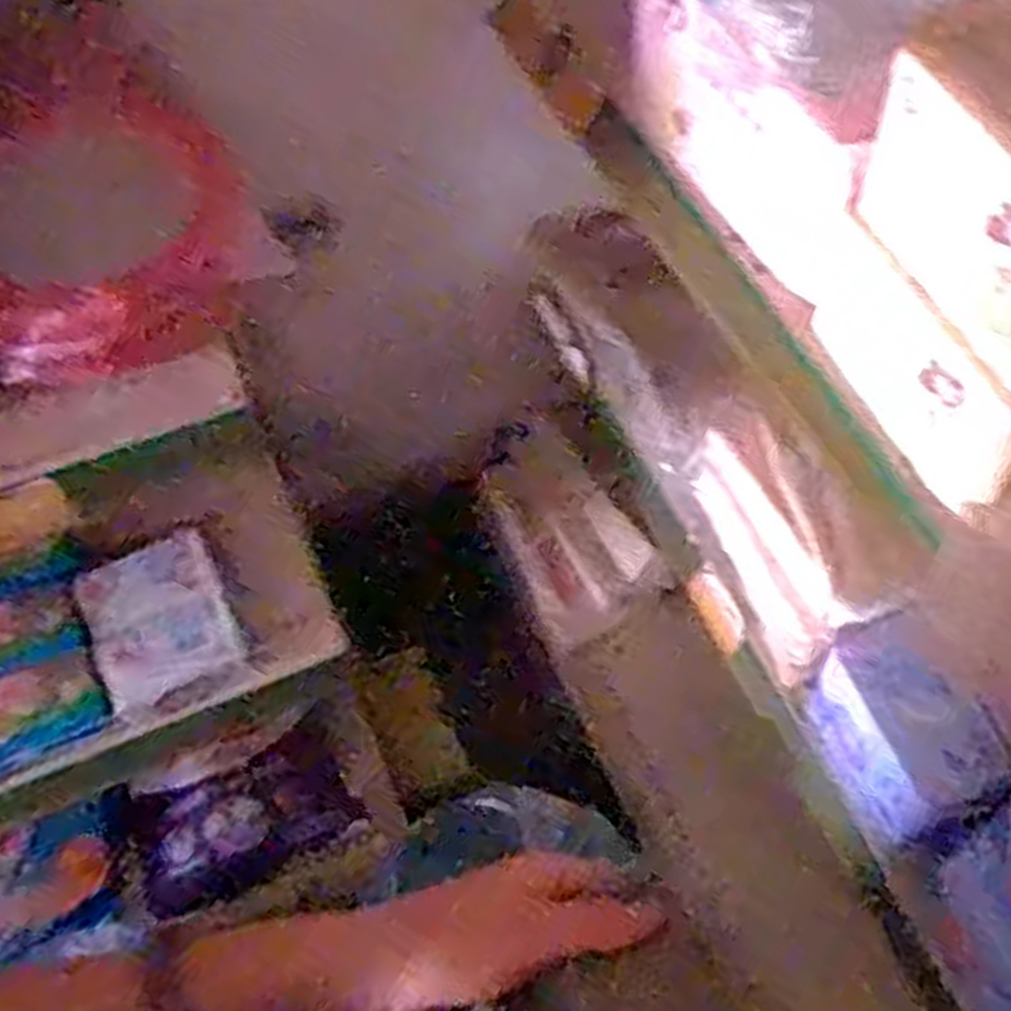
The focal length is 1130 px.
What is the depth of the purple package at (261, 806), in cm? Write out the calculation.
Opposite edges: (124, 874), (345, 768)
Physical size ≈ 26.8 cm
Size in the image = √((345 - 124)² + (874 - 768)²) = 245 px
Distance = focal length · physical size / size in the image = 1130 · 26.8 / 245 = 123.6 cm
